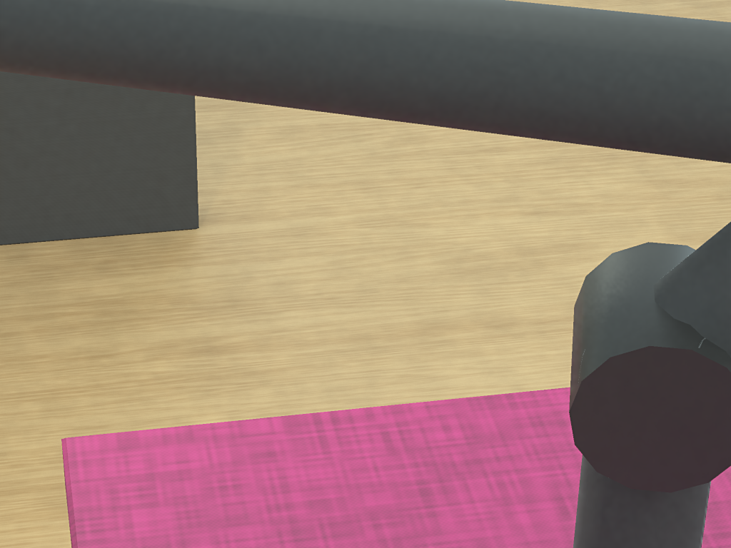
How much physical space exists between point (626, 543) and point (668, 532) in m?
0.01

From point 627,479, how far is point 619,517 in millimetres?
25

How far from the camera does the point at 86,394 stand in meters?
2.39

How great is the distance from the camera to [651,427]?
572 millimetres

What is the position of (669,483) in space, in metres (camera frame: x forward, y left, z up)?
(0.582, -0.091, -0.063)

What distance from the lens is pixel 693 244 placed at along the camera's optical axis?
2725mm

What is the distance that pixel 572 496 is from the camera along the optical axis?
2.661 feet

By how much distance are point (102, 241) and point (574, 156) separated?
0.73 meters

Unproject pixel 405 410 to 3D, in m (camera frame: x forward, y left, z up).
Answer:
(0.860, -0.018, -0.061)

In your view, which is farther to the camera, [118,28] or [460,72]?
[118,28]

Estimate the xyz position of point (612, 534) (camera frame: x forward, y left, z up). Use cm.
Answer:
(60.9, -7.8, -8.2)

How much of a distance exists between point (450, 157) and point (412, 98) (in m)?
2.34

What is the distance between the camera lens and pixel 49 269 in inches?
103.80

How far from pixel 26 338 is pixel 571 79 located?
200.0 cm

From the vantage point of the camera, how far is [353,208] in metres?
2.79

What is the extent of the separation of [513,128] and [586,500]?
0.403ft

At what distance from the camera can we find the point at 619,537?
608mm

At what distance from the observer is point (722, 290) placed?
22.07 inches

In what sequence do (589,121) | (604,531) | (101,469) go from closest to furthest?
(589,121) < (604,531) < (101,469)

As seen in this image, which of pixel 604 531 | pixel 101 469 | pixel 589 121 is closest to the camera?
pixel 589 121

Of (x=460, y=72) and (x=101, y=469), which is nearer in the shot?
(x=460, y=72)

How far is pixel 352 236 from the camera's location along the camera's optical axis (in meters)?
2.73
